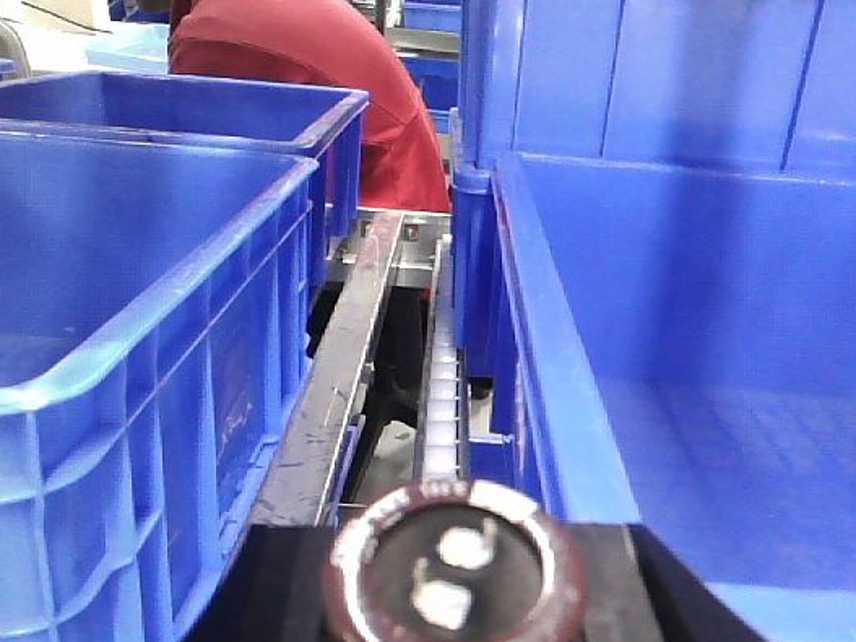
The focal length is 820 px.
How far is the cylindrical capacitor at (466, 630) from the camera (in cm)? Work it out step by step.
Physical size ≈ 2.5 cm
Opposite edges: (328, 630), (579, 630)
Apparent size = 579 - 328 = 251 px
Distance from the camera = focal length * physical size / apparent size = 820 * 2.5 / 251 = 8.2 cm
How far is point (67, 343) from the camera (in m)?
0.626
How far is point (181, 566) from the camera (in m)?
0.343
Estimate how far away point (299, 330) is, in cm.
57.6
